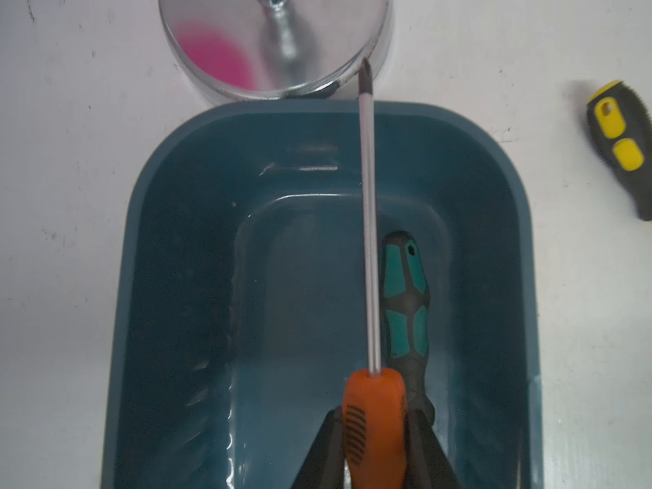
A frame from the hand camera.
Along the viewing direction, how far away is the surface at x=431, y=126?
115mm
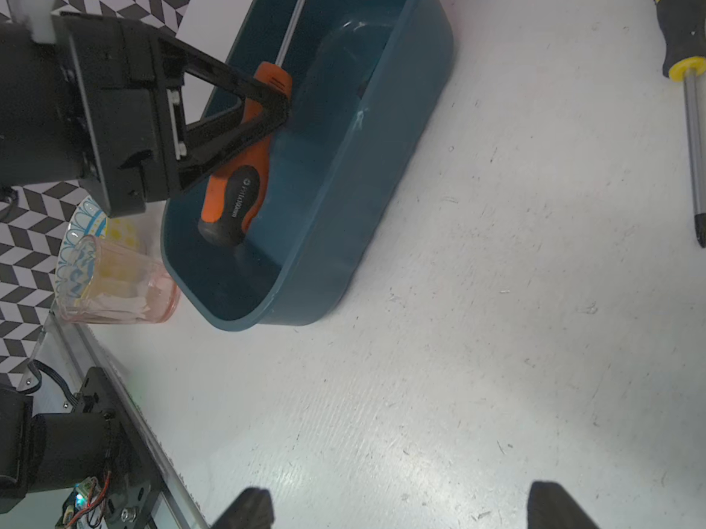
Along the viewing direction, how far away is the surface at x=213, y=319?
242mm
